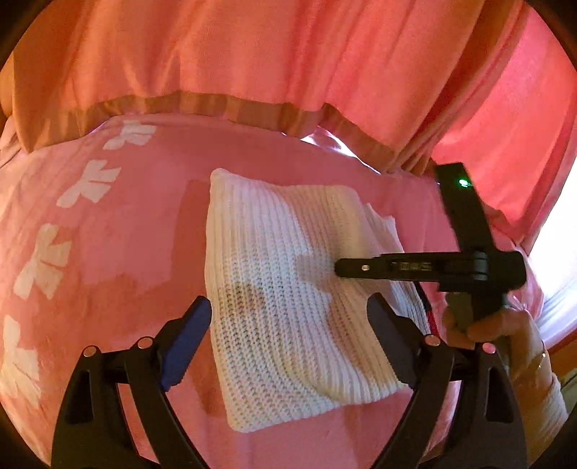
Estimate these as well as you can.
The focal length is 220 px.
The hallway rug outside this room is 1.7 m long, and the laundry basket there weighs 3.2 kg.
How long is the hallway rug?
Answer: 1.7 m
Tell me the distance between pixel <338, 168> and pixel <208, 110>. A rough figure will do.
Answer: 0.30 m.
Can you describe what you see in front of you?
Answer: A folded off-white garment lies on a pink bedspread with pale flower shapes, with red curtains behind it, a hand holding a black device at the right, and black gripper fingers at the bottom.
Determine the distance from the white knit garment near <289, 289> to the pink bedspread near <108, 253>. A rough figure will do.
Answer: 0.20 m.
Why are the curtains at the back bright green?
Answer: They aren't green; the curtains are a red or coral colour.
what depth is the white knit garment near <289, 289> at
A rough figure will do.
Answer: 0.18 m.
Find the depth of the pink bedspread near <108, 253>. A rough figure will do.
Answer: 0.19 m.
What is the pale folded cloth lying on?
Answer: A pink bedspread
